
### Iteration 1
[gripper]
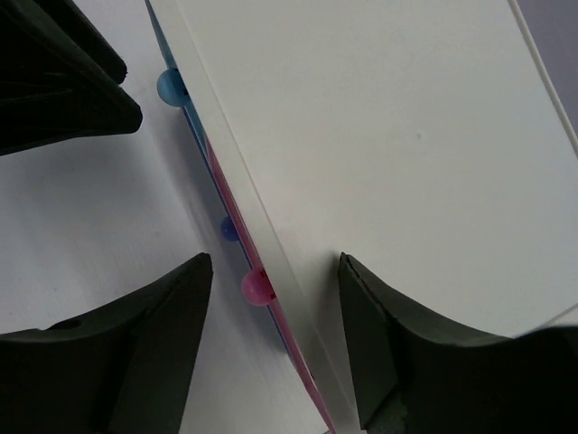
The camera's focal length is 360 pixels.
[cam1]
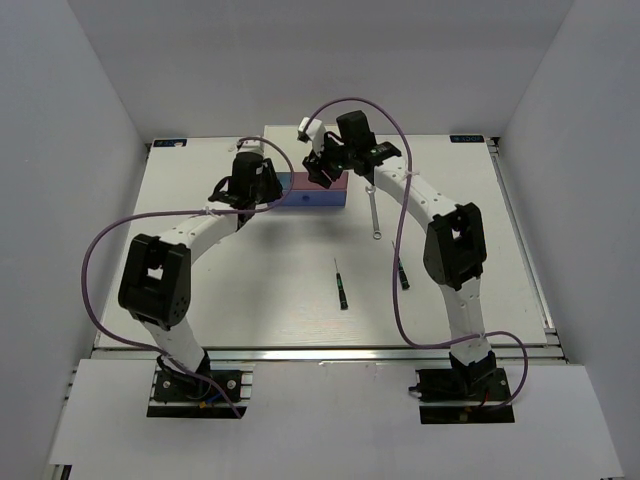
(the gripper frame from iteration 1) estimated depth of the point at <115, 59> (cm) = 16.4

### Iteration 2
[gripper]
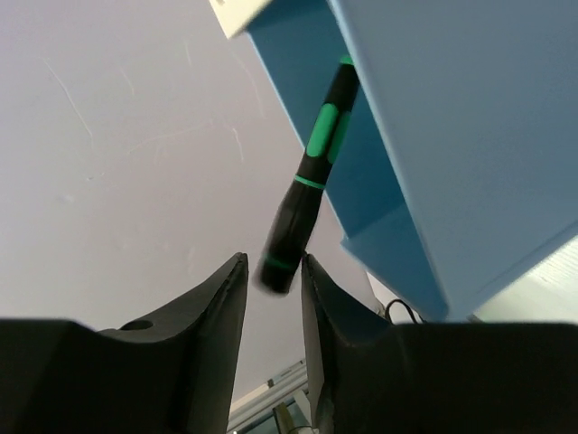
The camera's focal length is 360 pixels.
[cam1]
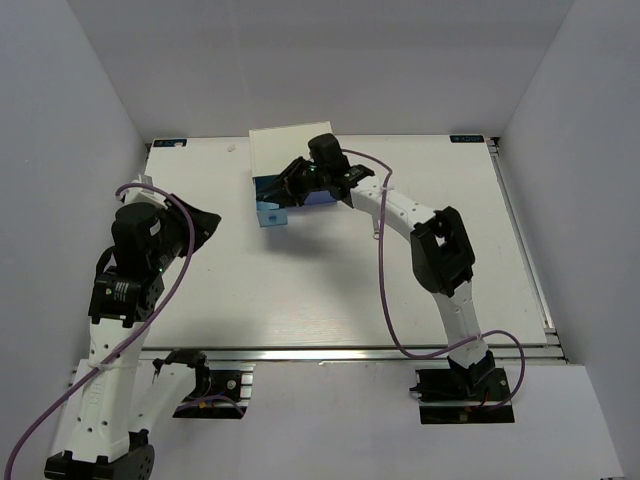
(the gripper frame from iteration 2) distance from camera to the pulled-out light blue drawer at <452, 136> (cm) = 9.8
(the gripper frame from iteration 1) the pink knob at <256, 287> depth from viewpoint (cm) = 17.4
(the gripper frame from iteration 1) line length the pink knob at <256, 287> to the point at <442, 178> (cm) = 10.0
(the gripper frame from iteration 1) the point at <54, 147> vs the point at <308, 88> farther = point at <54, 147>
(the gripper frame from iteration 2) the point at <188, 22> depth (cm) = 48.7
